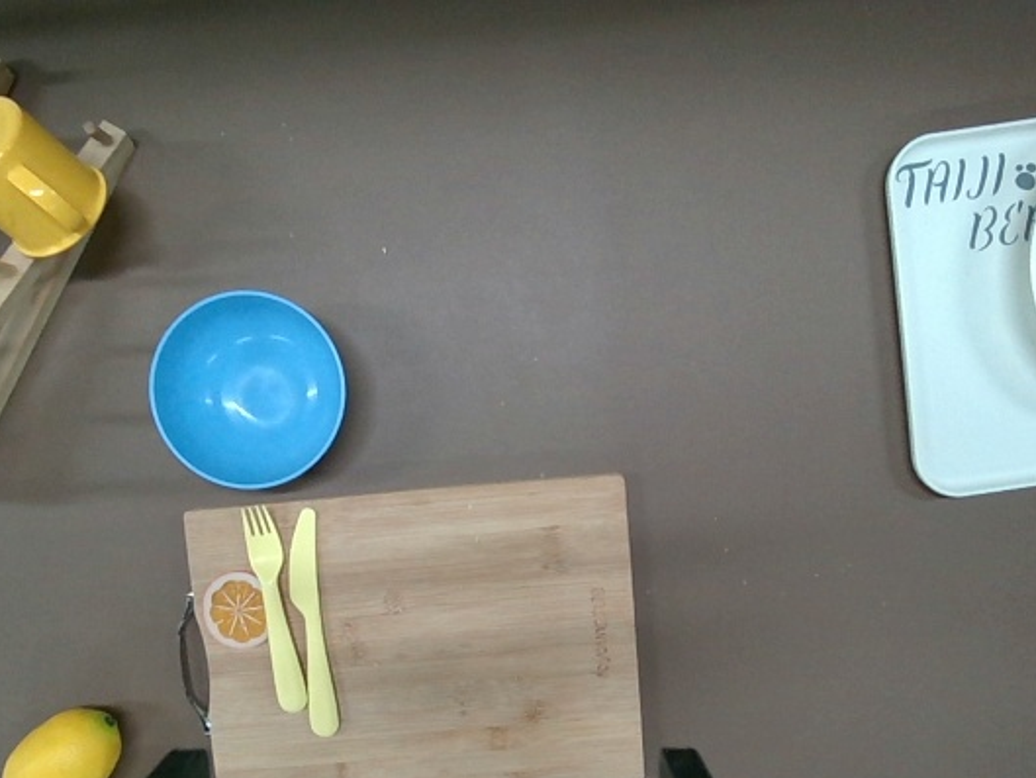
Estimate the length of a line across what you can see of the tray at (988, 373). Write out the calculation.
Physical size ≈ 26.7 cm
Edges: (992, 125), (1025, 484)
Size in the image = √((1025 − 992)² + (484 − 125)²) = 361 px
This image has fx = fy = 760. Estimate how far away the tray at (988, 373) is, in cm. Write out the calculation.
Depth = focal length × physical size ÷ size in the image = 760 × 26.7 ÷ 361 = 56.2 cm
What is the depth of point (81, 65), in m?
0.55
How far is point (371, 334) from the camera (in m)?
0.56
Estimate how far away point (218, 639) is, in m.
0.57
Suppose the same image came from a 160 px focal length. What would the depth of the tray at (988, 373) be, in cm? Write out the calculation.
Depth = focal length × physical size ÷ size in the image = 160 × 26.7 ÷ 361 = 11.8 cm
